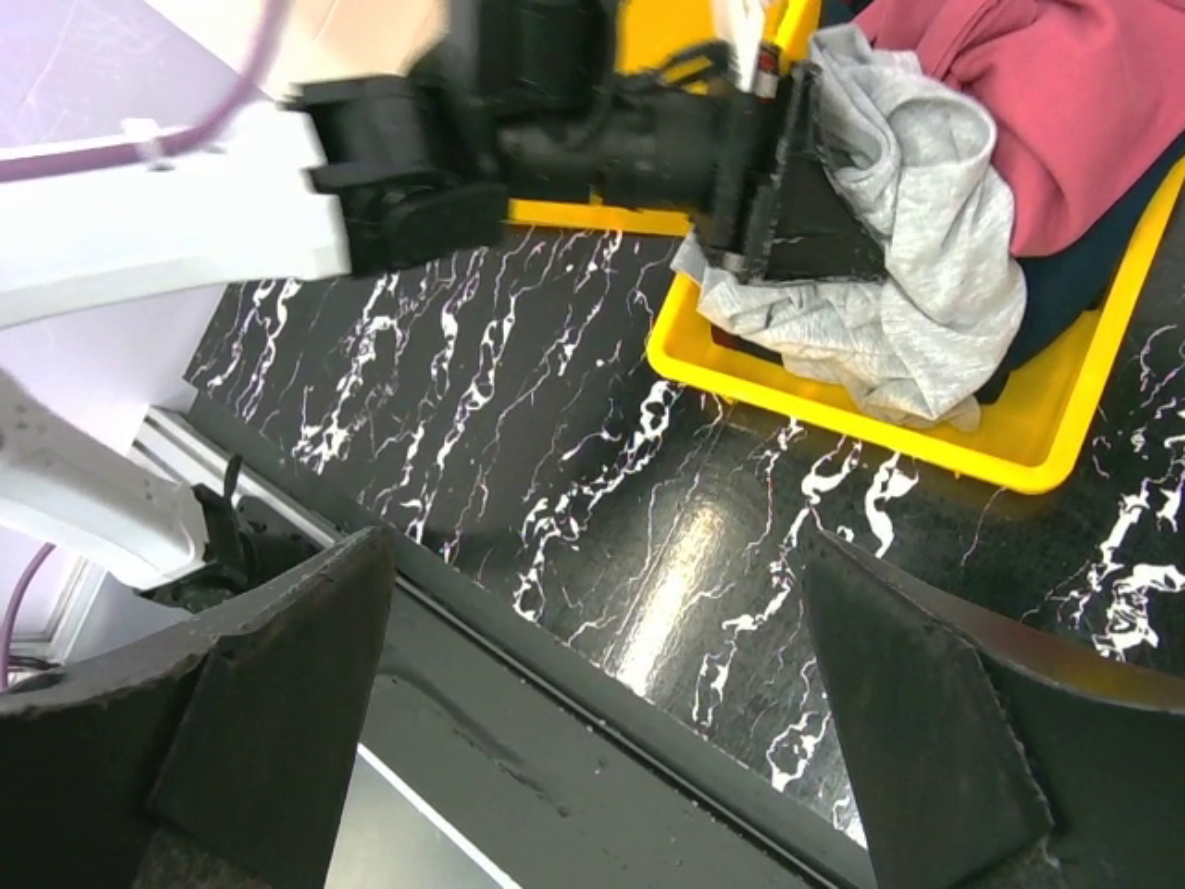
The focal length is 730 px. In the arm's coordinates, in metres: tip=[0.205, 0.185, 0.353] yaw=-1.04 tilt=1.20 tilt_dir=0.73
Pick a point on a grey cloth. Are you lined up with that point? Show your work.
Grey cloth: pixel (926, 204)
Going straight down, the gripper lands at: (845, 620)
Gap right in the picture ≈ 0.076 m
Gap up in the picture ≈ 0.180 m
Picture right, in the arm's axes = (cos(yaw), sin(yaw)) = (cos(-1.04), sin(-1.04)) = (0.506, -0.862)
Picture up, in the arm's axes = (-sin(yaw), cos(yaw)) = (0.862, 0.506)
Move = gap right · picture right + gap up · picture up = 0.076 · (0.506, -0.862) + 0.180 · (0.862, 0.506) = (0.194, 0.026) m
New position = tip + move = (0.205, 0.185) + (0.194, 0.026) = (0.399, 0.211) m
Distance to move = √(0.194² + 0.026²) = 0.196 m
Lined up (within 0.02 m)? 0.196 ≥ 0.02, so no
